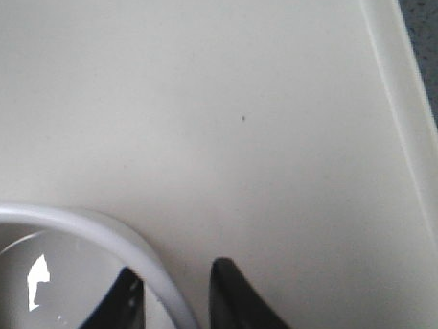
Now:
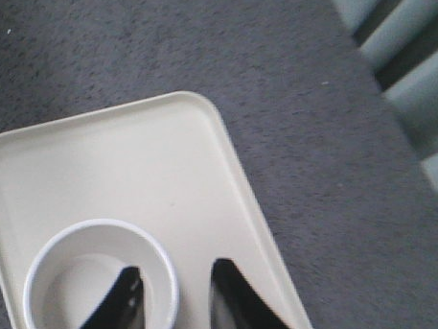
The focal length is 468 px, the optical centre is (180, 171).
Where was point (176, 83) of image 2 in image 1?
out of view
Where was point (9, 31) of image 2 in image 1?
out of view
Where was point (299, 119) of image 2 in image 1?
out of view
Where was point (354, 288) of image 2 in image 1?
out of view
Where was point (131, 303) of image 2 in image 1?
on the gripper
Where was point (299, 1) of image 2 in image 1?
out of view
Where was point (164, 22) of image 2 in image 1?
out of view
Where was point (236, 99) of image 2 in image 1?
out of view
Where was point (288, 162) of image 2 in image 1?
out of view
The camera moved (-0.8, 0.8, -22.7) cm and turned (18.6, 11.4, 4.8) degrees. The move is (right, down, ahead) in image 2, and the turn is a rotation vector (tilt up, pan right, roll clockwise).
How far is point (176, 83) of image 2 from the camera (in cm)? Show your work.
Same point in image 1: out of view, so can't triangulate
Depth ≈ 46.3 cm
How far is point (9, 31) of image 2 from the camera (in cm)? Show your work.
Same point in image 1: out of view, so can't triangulate
Depth ≈ 44.1 cm
